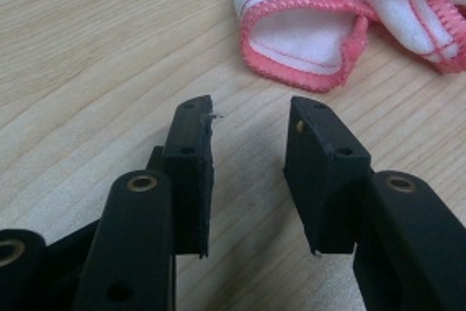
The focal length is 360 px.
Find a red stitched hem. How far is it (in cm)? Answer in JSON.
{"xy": [318, 82], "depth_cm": 12.3}
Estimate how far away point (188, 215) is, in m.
0.073
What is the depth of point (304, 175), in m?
0.081
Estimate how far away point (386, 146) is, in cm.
11.4
